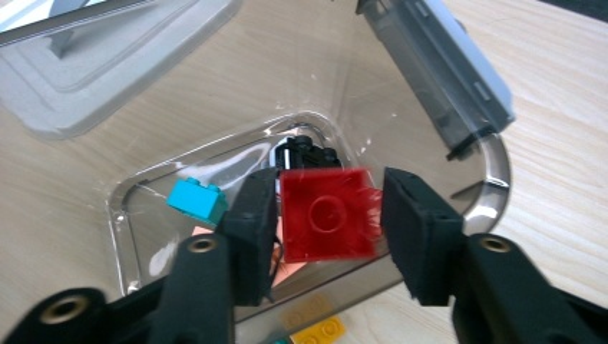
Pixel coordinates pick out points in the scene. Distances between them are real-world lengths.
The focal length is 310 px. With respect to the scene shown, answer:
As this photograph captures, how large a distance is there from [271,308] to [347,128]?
0.181 meters

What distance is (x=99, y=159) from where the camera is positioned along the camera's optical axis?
10.31 inches

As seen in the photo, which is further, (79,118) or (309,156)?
(79,118)

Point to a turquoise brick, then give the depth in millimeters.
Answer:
[195, 199], 211 millimeters

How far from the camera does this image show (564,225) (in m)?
0.235

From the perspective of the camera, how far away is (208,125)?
27.1 cm

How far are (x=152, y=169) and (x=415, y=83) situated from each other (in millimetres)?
212

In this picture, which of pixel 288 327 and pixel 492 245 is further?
pixel 288 327

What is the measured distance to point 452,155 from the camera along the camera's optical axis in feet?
0.445

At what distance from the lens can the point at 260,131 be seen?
0.267 m

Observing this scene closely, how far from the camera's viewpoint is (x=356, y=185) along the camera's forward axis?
0.316 ft

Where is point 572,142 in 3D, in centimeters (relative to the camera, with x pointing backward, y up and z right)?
(-25.9, 2.4, 22.6)

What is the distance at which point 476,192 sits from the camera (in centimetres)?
11.3

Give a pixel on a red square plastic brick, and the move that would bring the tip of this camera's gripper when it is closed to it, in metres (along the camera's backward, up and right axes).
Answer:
(326, 215), offset (0.017, -0.007, -0.002)

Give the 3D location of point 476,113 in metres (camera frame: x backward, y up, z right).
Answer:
(-0.124, 0.023, 0.069)

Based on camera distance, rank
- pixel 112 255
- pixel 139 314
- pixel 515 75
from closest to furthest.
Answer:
pixel 139 314 → pixel 112 255 → pixel 515 75

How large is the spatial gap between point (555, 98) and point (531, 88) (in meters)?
0.021

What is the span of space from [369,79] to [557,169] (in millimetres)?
187

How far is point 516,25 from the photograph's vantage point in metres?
0.304

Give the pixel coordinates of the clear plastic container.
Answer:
(495,165)
